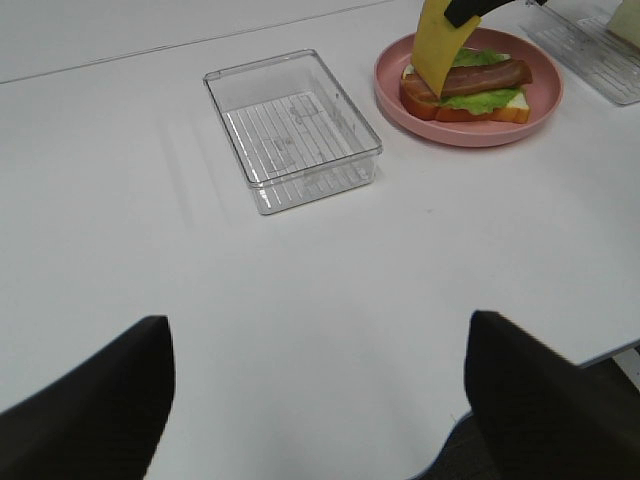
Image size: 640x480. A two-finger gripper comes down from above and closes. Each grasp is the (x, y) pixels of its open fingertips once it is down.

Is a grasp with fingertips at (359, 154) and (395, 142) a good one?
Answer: No

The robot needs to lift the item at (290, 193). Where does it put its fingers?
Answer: [[215, 163], [253, 151]]

